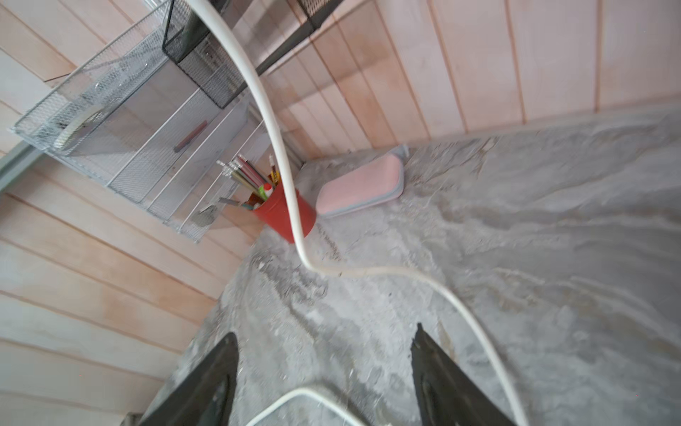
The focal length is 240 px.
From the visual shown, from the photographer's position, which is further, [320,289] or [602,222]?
[320,289]

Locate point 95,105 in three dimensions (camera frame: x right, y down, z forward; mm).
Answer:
(-378, -160, 389)

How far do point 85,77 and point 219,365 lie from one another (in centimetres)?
50.6

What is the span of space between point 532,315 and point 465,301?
0.177 ft

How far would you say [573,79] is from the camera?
285 mm

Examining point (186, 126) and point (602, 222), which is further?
point (186, 126)

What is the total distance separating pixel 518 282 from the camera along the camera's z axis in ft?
0.755

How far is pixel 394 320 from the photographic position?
286mm

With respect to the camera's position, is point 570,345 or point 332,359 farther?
point 332,359

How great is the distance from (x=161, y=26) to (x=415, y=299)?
23.62 inches

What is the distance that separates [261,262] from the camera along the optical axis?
1.832ft

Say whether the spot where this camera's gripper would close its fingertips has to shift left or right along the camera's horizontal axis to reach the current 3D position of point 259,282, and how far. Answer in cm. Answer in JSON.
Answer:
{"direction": "left", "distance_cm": 14.7}

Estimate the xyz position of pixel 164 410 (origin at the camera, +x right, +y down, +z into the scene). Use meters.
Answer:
(-0.042, 0.048, 0.061)

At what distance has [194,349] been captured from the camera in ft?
1.729

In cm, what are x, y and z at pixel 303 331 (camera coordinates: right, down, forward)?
(-3.5, 17.4, 36.5)

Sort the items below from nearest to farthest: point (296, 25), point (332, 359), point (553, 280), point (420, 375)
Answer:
point (420, 375), point (553, 280), point (332, 359), point (296, 25)

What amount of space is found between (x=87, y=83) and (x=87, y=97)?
0.020 m

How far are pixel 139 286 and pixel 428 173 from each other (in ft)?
2.116

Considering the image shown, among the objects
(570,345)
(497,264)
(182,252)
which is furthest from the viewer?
(182,252)

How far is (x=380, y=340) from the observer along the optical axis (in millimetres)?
283

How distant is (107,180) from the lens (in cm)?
45.5

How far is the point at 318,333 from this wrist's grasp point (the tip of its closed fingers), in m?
0.277

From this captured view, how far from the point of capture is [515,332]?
0.695ft

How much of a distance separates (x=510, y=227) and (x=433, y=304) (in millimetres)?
116

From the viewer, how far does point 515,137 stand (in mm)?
321

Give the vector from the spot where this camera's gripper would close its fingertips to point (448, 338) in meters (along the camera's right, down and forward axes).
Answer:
(0.123, 0.071, 0.146)

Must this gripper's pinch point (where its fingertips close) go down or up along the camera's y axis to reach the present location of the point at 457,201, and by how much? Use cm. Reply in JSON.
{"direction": "up", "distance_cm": 6.1}
